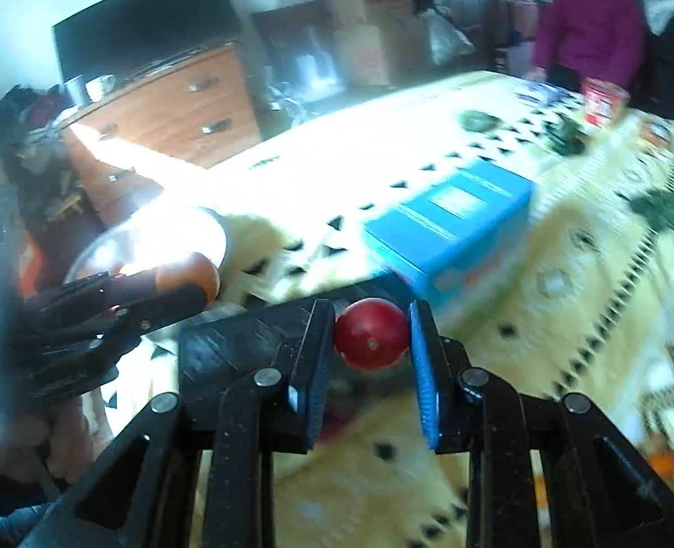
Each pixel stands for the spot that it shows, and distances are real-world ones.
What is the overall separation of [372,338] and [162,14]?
160.7 cm

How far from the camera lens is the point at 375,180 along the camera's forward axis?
1.962ft

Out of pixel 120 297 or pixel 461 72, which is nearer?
pixel 120 297

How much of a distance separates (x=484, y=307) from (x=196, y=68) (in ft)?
4.125

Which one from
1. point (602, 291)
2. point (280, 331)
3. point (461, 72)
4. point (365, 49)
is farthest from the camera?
point (461, 72)

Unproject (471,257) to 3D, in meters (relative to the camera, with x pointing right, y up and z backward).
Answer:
(0.110, 0.012, -0.266)

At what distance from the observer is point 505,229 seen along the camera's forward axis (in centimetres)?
28.1

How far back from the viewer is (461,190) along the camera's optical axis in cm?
30.0

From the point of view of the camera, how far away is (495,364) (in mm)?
315

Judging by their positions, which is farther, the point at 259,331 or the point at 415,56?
the point at 415,56

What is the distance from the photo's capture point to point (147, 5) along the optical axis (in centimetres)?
96.6

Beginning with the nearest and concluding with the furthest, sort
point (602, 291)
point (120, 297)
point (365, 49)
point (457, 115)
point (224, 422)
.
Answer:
point (224, 422), point (120, 297), point (602, 291), point (457, 115), point (365, 49)

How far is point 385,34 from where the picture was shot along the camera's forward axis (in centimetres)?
131.6

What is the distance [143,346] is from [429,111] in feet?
2.722

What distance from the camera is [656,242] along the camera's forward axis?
0.350 meters

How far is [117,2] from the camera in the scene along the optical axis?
907mm

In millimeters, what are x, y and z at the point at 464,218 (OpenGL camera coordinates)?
(107, 45, -271)

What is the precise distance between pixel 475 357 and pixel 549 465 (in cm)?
29.1

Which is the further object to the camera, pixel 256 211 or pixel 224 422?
pixel 256 211

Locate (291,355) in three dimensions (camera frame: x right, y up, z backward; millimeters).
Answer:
(-13, -23, -95)

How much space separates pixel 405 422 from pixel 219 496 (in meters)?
0.278

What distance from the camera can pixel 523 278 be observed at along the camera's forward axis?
383 mm

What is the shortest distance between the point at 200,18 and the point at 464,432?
1.625 meters
